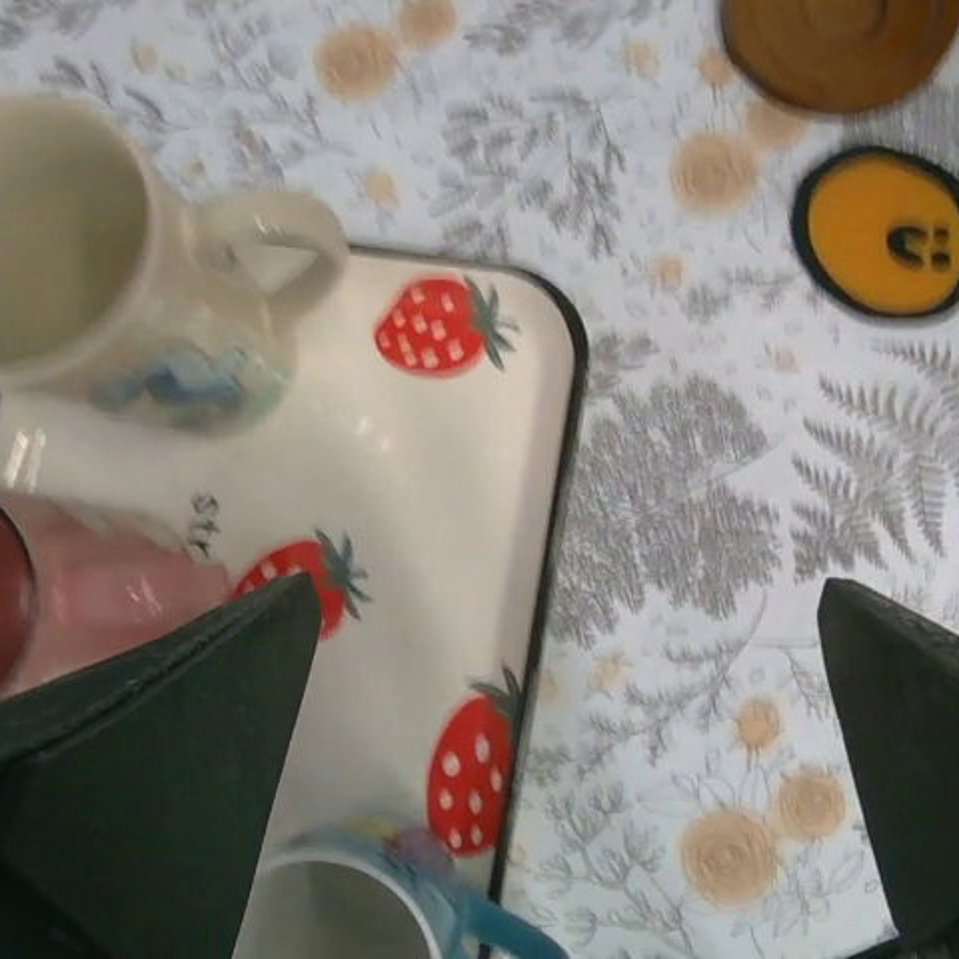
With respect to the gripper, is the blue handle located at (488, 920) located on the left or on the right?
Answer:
Left.
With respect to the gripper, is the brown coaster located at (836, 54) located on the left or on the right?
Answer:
Right.
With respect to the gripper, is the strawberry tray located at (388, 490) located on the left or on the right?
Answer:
Left.
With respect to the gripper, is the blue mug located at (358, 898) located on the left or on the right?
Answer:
Left.
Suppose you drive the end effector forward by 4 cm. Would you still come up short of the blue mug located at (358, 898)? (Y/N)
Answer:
N.
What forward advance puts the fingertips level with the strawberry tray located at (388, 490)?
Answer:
16.5 cm.
